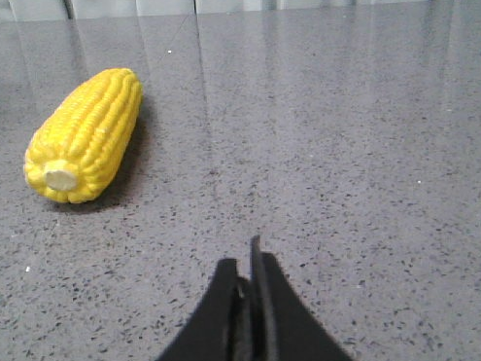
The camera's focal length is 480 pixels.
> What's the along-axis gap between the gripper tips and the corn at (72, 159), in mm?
148 millimetres.
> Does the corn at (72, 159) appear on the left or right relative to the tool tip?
Left.
